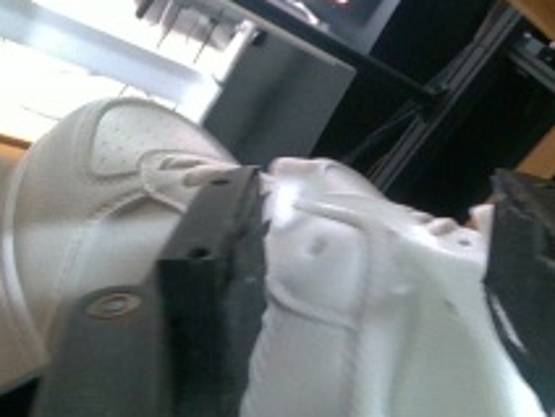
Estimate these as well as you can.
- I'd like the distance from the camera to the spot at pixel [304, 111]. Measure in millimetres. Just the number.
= 1931
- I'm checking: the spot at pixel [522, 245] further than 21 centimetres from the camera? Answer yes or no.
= No
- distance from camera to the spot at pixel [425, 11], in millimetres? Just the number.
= 1466
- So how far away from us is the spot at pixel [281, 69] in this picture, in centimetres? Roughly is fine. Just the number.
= 201
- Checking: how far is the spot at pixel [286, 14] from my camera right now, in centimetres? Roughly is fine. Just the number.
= 127
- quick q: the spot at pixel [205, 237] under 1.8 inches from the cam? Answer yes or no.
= No
